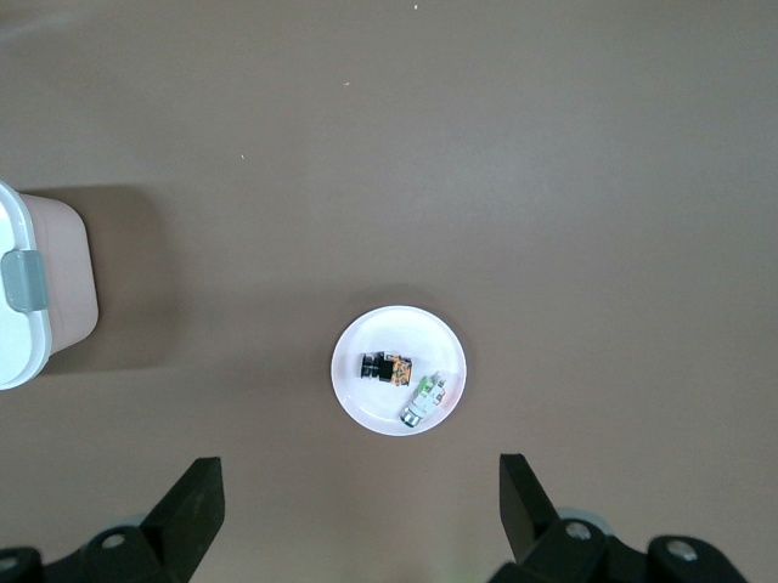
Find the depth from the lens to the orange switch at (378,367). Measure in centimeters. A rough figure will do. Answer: 63 centimeters
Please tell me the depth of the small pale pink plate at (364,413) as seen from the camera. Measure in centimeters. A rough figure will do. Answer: 66 centimeters
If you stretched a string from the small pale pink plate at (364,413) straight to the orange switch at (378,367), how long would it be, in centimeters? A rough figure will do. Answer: 8 centimeters
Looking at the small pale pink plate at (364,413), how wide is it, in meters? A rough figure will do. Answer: 0.18 meters
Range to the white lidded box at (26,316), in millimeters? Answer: 497 millimeters
